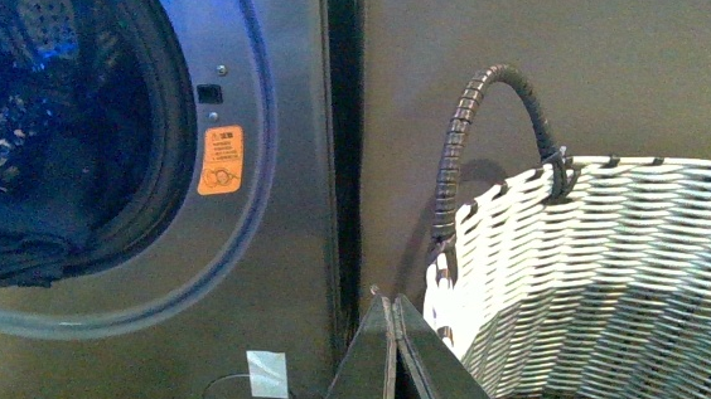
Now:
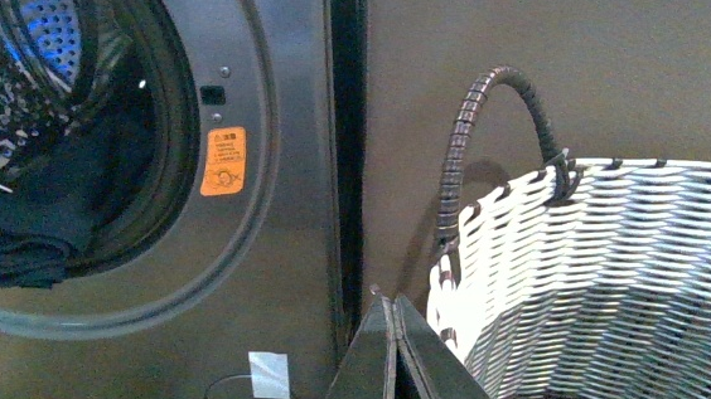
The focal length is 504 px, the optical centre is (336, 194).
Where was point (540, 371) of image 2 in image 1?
[538, 370]
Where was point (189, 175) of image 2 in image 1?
[186, 174]
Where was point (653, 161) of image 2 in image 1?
[651, 159]
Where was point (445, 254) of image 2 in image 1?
[442, 253]
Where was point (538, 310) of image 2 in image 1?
[536, 308]
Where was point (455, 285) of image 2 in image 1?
[452, 283]
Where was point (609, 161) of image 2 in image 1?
[606, 159]
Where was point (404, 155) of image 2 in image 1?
[401, 154]
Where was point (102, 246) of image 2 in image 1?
[100, 244]
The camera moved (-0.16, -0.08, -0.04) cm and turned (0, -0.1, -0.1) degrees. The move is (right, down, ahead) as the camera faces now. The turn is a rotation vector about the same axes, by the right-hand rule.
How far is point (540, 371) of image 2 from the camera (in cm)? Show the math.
In image 1: (538, 370)
Lens distortion: small
Corrected for the turn = (538, 370) rotated by (0, 0.1, 0.1) degrees = (539, 370)
Disparity in x = 539 - 540 = -1 px, too small to triangulate
Depth by eye: about 49.6 cm
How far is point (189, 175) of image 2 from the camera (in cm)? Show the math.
In image 1: (186, 174)
Lens distortion: small
Corrected for the turn = (186, 174) rotated by (0, 0.1, 0.1) degrees = (187, 174)
Disparity in x = 187 - 189 = -2 px, too small to triangulate
Depth by eye: about 43.3 cm
